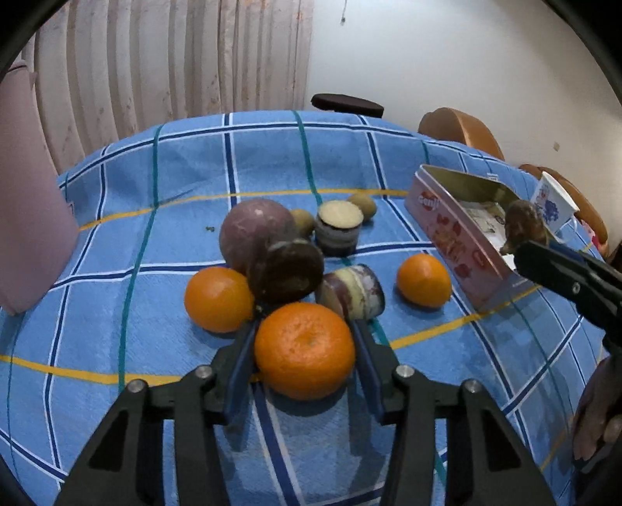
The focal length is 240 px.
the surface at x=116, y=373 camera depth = 0.095 m.
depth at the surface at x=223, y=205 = 0.198 m.
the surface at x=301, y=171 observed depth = 0.226 m.
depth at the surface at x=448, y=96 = 1.555 m.
